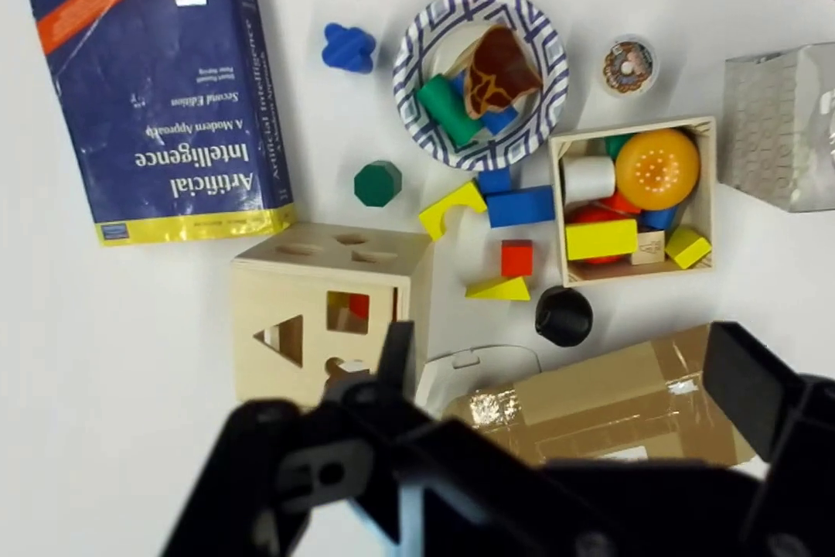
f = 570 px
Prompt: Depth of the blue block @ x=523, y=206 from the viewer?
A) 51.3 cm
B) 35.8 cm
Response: A

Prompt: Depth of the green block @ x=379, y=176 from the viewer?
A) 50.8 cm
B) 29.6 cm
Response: A

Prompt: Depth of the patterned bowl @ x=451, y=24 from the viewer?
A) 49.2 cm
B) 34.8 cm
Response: A

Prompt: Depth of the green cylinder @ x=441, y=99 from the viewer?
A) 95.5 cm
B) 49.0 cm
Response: B

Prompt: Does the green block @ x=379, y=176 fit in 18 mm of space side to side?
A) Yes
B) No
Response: B

